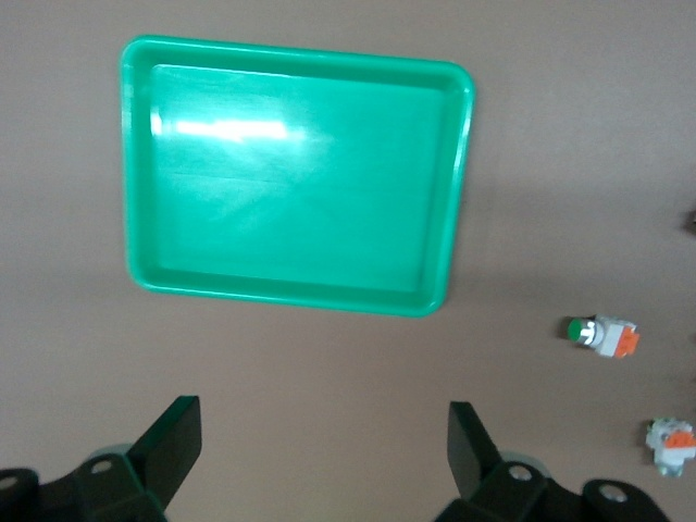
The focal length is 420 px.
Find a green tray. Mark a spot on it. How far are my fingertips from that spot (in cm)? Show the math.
Where the fingertips would meet: at (325, 425), depth ≈ 16.4 cm
Green tray: at (296, 174), depth ≈ 44.1 cm
Ahead = object depth - fingertip depth = 44.1 - 16.4 = 27.7 cm
Right of the fingertips ≈ -4.7 cm
Down from the fingertips ≈ -15.7 cm
Total distance = sqrt(ahead^2 + right^2 + down^2) = sqrt(27.7^2 + (-4.7)^2 + (-15.7)^2) = 32.2 cm
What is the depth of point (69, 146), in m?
0.44
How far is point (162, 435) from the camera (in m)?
0.12
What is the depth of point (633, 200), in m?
0.44
